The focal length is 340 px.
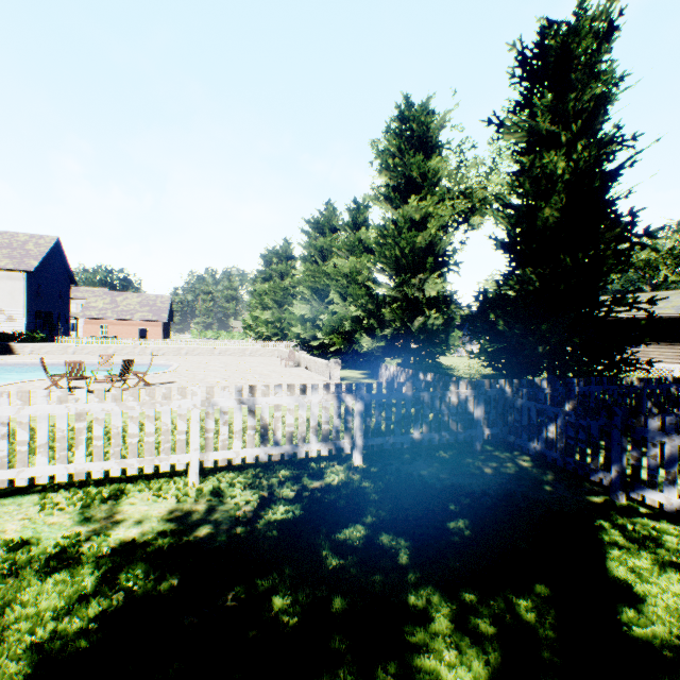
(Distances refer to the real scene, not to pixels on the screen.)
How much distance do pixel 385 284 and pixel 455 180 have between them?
19.4 metres

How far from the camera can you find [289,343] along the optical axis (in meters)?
33.7

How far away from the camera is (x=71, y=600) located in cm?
281

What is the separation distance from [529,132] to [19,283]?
39.9 meters

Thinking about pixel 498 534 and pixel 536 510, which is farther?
pixel 536 510

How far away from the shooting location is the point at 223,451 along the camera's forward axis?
17.2 ft

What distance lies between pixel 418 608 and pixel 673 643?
6.23ft

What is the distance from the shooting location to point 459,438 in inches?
269

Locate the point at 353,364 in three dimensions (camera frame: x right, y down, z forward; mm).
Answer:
(854, 1606, 21875)

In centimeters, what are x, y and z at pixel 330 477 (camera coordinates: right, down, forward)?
(-14, 221, 545)

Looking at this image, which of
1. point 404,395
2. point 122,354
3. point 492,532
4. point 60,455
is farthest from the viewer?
point 122,354

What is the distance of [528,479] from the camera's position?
563cm

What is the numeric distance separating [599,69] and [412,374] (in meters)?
10.1

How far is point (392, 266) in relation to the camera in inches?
642

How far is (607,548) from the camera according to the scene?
3.74 metres

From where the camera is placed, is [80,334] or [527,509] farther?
[80,334]

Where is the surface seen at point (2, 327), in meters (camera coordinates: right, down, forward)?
(-29.92, -1.08, 30.16)

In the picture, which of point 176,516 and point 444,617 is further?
point 176,516

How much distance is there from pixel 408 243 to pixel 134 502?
13.9 m

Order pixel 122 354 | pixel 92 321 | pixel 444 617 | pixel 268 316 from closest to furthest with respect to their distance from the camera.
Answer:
pixel 444 617, pixel 122 354, pixel 268 316, pixel 92 321

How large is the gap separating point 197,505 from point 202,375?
12847 mm

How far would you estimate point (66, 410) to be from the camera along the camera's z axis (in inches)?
177

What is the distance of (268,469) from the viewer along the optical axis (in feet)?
18.7
